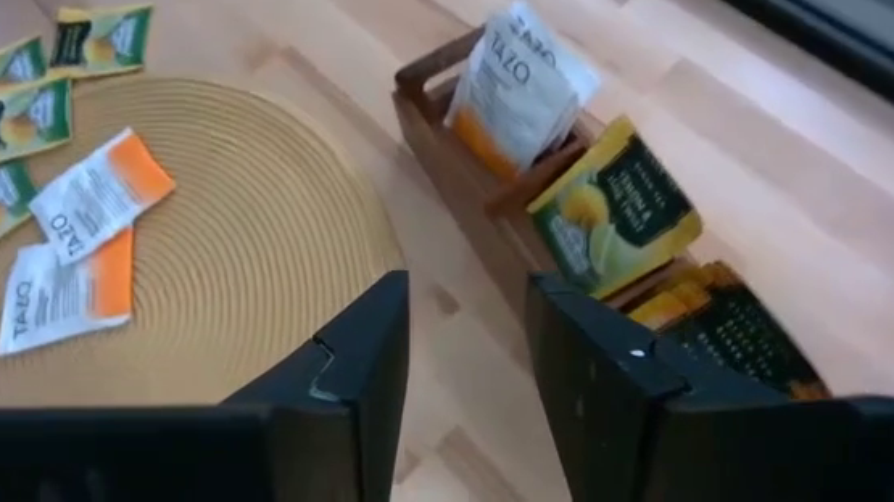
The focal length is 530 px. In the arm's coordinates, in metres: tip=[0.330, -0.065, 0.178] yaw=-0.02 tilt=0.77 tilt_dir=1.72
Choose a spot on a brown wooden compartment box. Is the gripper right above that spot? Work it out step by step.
Brown wooden compartment box: pixel (485, 201)
Spot straight below the gripper: (504, 378)
Offset right in the picture ~ -0.005 m
Offset up in the picture ~ 0.090 m
Picture right, in the arm's axes = (cos(yaw), sin(yaw)) = (cos(-0.02), sin(-0.02)) = (1.000, -0.020)
Picture up, in the arm's axes = (-sin(yaw), cos(yaw)) = (0.020, 1.000)
Move = offset right * picture right + offset up * picture up = -0.005 * (1.000, -0.020) + 0.090 * (0.020, 1.000) = (-0.003, 0.090) m
Target = tip + move = (0.330, -0.065) + (-0.003, 0.090) = (0.327, 0.025) m
Distance to move = sqrt((-0.003)**2 + 0.090**2) = 0.090 m
Lined up (within 0.02 m)? 0.090 >= 0.02, so no
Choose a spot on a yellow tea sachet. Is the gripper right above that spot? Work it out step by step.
Yellow tea sachet: pixel (617, 222)
Spot straight below the gripper: (504, 378)
Offset right in the picture ~ 0.059 m
Offset up in the picture ~ 0.067 m
Picture right, in the arm's axes = (cos(yaw), sin(yaw)) = (cos(-0.02), sin(-0.02)) = (1.000, -0.020)
Picture up, in the arm's axes = (-sin(yaw), cos(yaw)) = (0.020, 1.000)
Move = offset right * picture right + offset up * picture up = 0.059 * (1.000, -0.020) + 0.067 * (0.020, 1.000) = (0.060, 0.066) m
Target = tip + move = (0.330, -0.065) + (0.060, 0.066) = (0.390, 0.001) m
Distance to move = sqrt(0.060**2 + 0.066**2) = 0.089 m
Lined up (within 0.02 m)? 0.089 >= 0.02, so no
